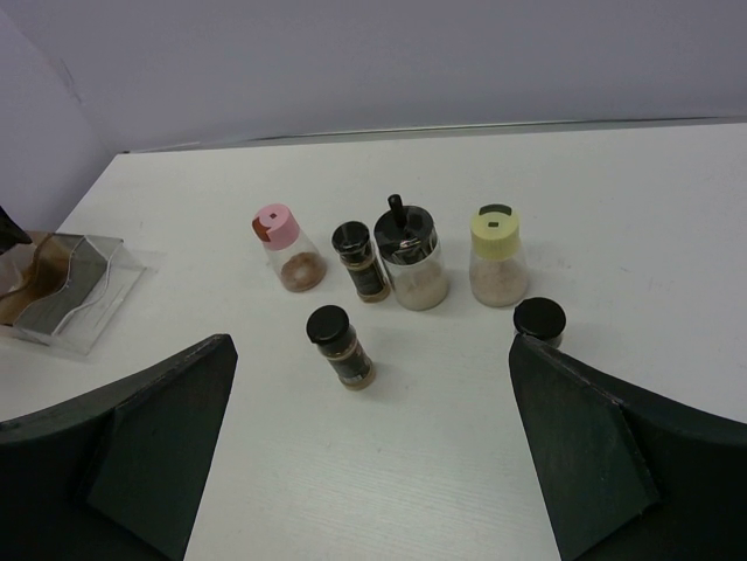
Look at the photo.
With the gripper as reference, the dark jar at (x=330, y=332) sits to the left.
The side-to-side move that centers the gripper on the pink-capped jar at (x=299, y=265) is 87 millimetres to the left.
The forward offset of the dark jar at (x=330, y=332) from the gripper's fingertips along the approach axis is 151 millimetres.
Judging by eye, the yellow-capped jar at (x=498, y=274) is 465 millimetres from the camera.
